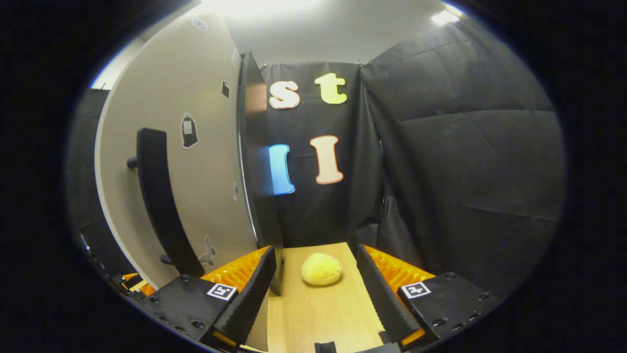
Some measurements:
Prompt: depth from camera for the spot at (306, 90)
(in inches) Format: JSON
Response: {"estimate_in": 14.6}

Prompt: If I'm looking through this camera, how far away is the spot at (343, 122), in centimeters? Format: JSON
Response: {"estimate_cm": 38.3}

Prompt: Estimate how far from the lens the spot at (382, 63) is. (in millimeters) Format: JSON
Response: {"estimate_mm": 280}

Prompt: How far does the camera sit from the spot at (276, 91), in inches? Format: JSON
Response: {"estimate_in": 14.2}

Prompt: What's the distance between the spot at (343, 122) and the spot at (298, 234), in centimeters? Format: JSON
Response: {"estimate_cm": 32.8}

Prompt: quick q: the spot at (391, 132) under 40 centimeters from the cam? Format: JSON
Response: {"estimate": true}

